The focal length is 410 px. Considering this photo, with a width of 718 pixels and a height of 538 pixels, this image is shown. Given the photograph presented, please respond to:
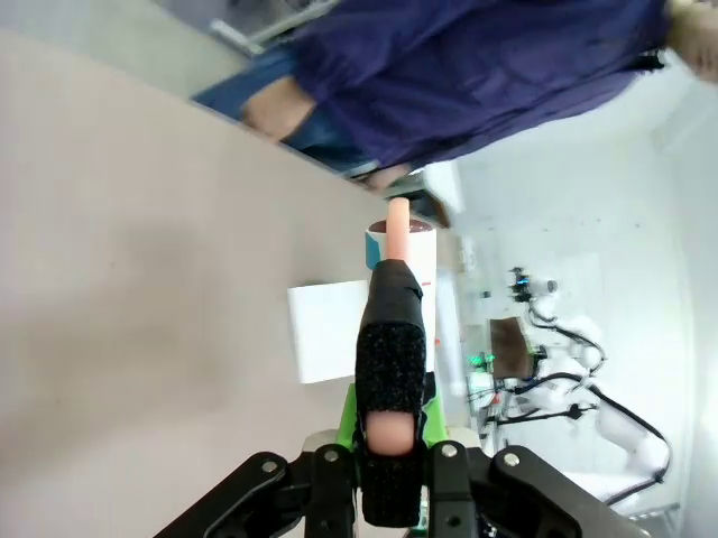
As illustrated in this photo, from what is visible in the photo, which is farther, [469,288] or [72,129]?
[469,288]

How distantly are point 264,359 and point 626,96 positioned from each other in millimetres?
3236

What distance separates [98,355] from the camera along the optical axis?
21.3cm

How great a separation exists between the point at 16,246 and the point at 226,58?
1903mm

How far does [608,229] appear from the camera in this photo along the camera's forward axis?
10.453 feet

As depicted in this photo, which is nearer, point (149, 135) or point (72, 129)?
point (72, 129)

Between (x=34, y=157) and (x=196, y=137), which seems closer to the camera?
(x=34, y=157)

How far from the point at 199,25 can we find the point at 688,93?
320.7 cm

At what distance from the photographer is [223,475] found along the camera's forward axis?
0.290 m

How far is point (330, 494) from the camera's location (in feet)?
0.280

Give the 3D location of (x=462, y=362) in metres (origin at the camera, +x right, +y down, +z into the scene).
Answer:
(0.287, 0.244, 1.094)

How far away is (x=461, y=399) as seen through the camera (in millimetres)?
1050

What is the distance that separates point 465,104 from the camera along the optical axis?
57.2cm

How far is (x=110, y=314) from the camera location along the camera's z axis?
0.227 metres

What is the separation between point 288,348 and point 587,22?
598 millimetres

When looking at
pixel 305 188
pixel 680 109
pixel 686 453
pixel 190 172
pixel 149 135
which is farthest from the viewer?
pixel 686 453

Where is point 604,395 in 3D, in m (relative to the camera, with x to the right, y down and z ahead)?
(0.707, 0.348, 0.998)

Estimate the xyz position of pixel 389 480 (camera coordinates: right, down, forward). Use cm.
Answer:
(0.8, 5.8, 10.4)

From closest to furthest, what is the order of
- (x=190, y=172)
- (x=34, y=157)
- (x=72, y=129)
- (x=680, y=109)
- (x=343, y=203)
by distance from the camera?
(x=34, y=157) < (x=72, y=129) < (x=190, y=172) < (x=343, y=203) < (x=680, y=109)

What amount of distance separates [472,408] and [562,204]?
7.328 ft

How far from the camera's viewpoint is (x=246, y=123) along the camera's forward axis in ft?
1.995

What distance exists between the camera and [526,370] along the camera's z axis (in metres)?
0.952

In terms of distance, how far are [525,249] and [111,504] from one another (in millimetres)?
3768
